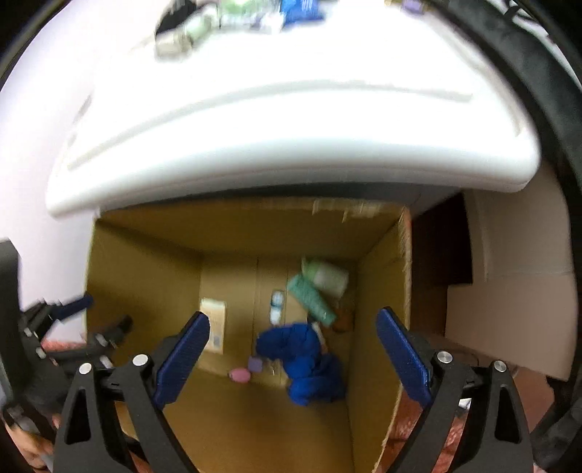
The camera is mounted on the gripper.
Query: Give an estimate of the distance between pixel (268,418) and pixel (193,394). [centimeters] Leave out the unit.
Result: 14.0
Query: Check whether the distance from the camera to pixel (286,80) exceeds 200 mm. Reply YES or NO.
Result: NO
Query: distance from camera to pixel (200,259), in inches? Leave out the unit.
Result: 18.7
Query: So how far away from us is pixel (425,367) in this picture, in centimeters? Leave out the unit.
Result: 6.2
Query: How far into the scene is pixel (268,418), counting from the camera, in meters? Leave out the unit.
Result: 0.286
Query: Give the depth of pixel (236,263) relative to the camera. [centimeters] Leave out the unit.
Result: 47.1
